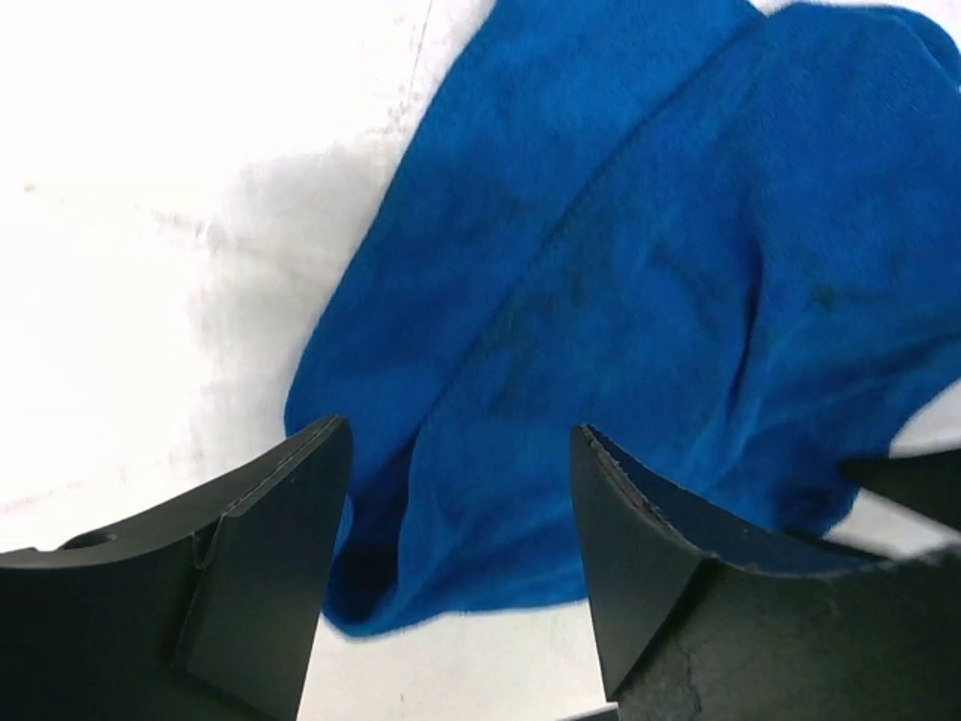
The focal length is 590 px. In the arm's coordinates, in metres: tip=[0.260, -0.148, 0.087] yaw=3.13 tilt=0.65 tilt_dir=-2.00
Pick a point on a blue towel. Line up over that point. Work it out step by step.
Blue towel: pixel (665, 226)
Where the gripper would land: (407, 359)
Gap right in the picture ≈ 0.098 m
Gap up in the picture ≈ 0.046 m
Picture right, in the arm's axes = (cos(yaw), sin(yaw)) = (cos(3.13), sin(3.13)) = (-1.000, 0.012)
Picture up, in the arm's axes = (-sin(yaw), cos(yaw)) = (-0.012, -1.000)
Move = gap right × picture right + gap up × picture up = 0.098 × (-1.000, 0.012) + 0.046 × (-0.012, -1.000) = (-0.099, -0.045) m
New position = tip + move = (0.260, -0.148) + (-0.099, -0.045) = (0.161, -0.193) m
Length of the move = √((-0.099)² + (-0.045)²) = 0.109 m
Lined up before moving (within 0.02 m)? 0.109 ≥ 0.02, so no
